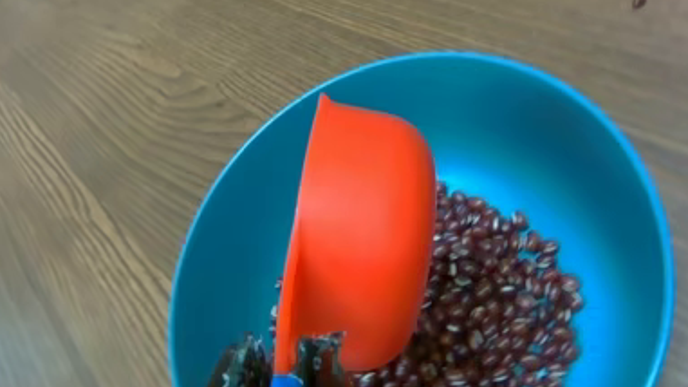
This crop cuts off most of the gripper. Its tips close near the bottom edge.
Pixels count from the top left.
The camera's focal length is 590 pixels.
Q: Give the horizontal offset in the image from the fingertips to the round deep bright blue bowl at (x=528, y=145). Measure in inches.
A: Right by 3.4 in.
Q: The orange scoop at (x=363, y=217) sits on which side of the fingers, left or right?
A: Right.
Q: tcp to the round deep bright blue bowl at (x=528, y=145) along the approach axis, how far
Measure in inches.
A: 5.3 in.
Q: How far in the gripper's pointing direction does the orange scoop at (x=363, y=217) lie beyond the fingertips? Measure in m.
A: 0.028 m.
